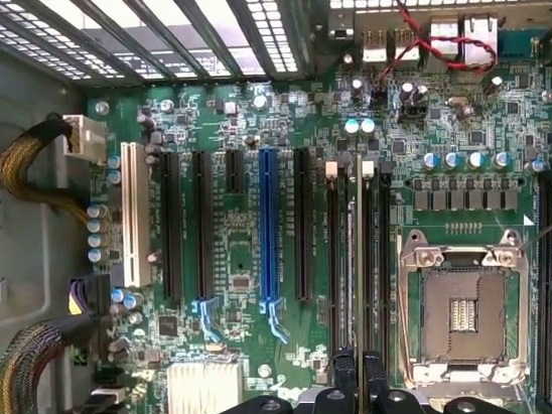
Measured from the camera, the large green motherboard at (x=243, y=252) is 24.5 cm away.
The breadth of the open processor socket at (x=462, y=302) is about 7.6 cm.
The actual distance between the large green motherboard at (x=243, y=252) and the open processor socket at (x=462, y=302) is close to 13.6 cm.
